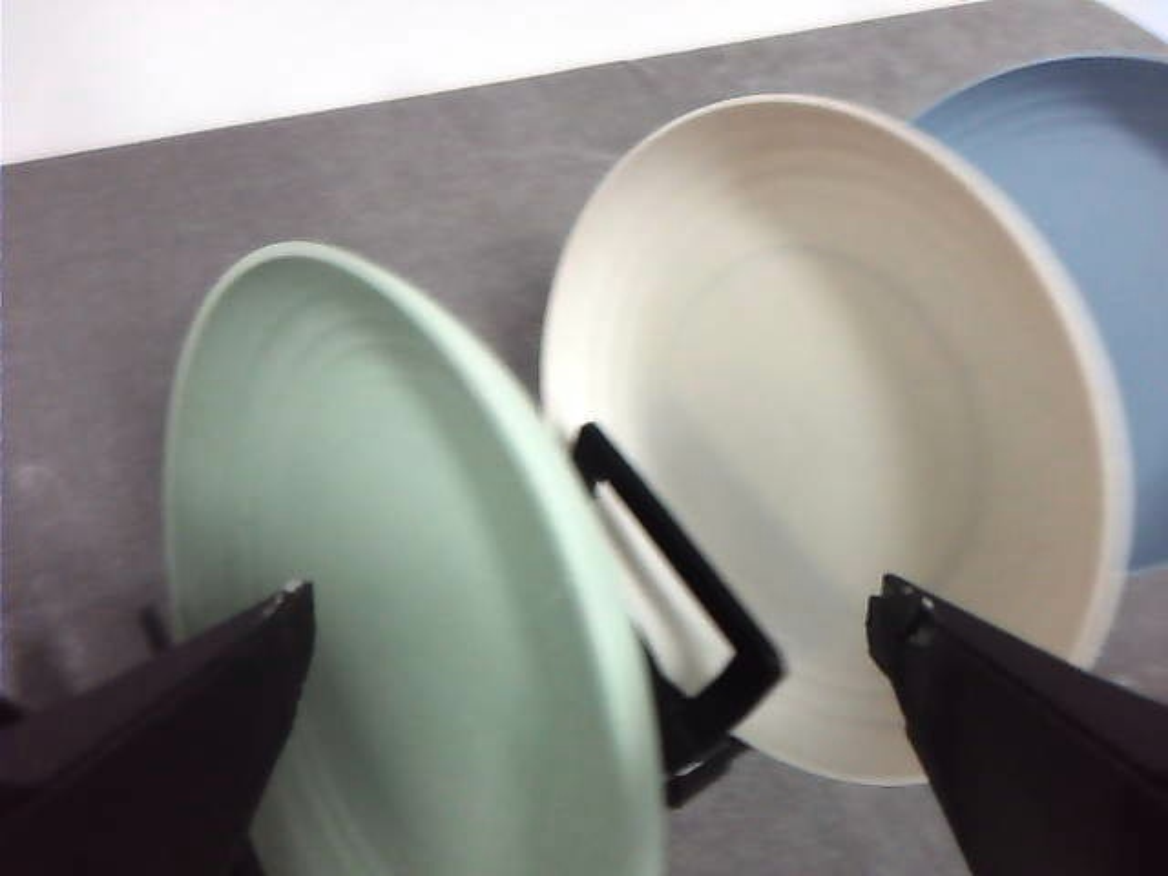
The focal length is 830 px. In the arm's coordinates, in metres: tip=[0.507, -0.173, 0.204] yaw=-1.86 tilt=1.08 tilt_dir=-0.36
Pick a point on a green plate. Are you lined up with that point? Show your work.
Green plate: pixel (382, 566)
Where the gripper would land if lowered vertically: (584, 654)
Offset right in the picture ≈ -0.047 m
Offset up in the picture ≈ 0.051 m
Picture right, in the arm's axes = (cos(yaw), sin(yaw)) = (cos(-1.86), sin(-1.86)) = (-0.285, -0.958)
Picture up, in the arm's axes = (-sin(yaw), cos(yaw)) = (0.958, -0.285)
Move = offset right * picture right + offset up * picture up = -0.047 * (-0.285, -0.958) + 0.051 * (0.958, -0.285) = (0.062, 0.030) m
Target = tip + move = (0.507, -0.173) + (0.062, 0.030) = (0.569, -0.143) m
Distance to move = sqrt(0.062^2 + 0.030^2) = 0.069 m
Lined up (within 0.02 m)? 0.069 >= 0.02, so no
